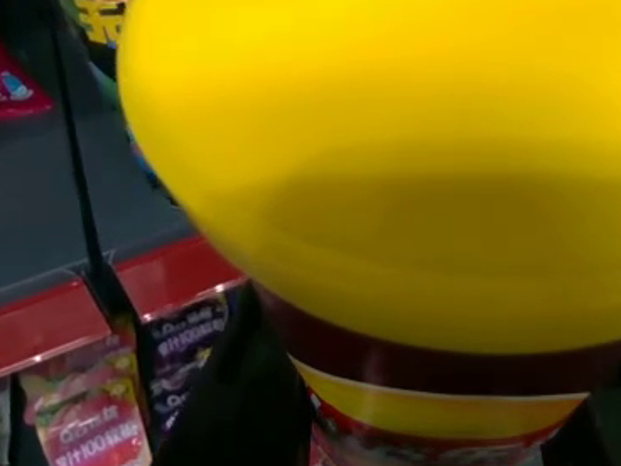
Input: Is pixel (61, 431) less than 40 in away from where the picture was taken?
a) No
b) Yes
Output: b
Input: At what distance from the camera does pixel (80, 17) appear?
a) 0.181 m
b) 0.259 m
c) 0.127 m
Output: b
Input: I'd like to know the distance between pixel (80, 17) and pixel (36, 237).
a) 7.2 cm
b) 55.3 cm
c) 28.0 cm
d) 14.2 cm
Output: d
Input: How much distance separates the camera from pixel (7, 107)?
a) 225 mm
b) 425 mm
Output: b
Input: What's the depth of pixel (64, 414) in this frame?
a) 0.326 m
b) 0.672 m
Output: b
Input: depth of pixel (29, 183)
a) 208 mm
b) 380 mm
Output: b
